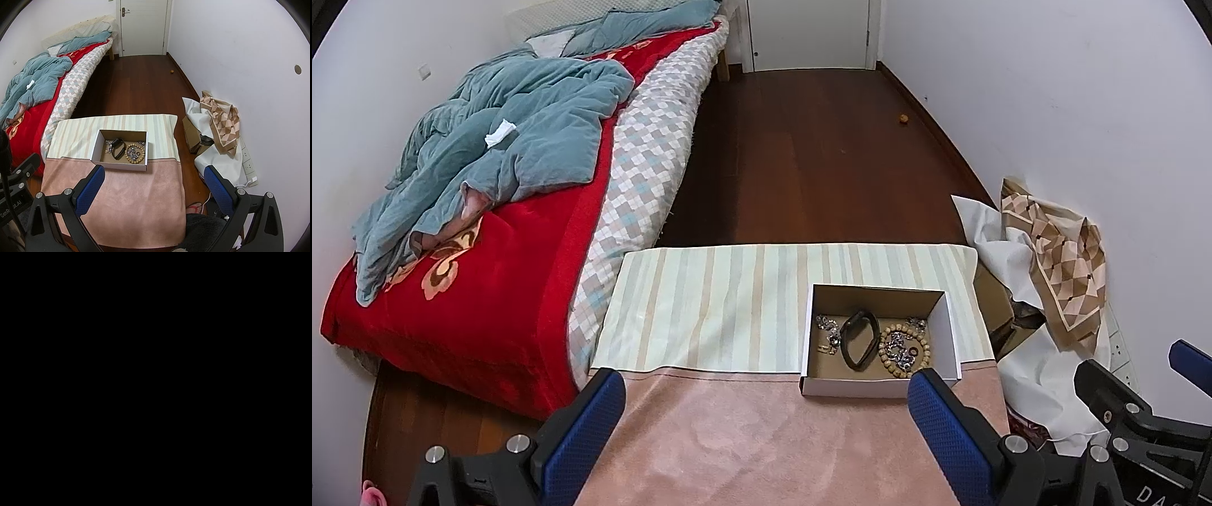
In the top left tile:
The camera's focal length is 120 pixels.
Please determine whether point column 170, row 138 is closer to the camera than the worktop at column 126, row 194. no
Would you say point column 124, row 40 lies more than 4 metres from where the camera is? no
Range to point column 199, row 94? Approximately 121.2 centimetres.
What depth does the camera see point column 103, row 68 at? Roughly 166.2 centimetres from the viewpoint.
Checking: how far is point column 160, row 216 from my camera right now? Depth: 31.2 centimetres.
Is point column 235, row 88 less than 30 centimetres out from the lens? no
